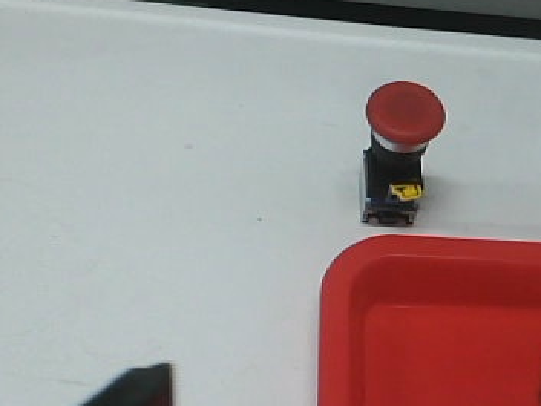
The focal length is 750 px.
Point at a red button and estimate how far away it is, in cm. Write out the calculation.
Location: (405, 114)
Edges: (367, 113), (445, 113)
Span in pixels = 445 - 367 = 78 px
True span: about 3.8 cm
Distance = focal length * true span / span in pixels = 750 * 3.8 / 78 = 36.5 cm
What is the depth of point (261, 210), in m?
0.414
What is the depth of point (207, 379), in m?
0.357
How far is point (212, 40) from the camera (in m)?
0.482
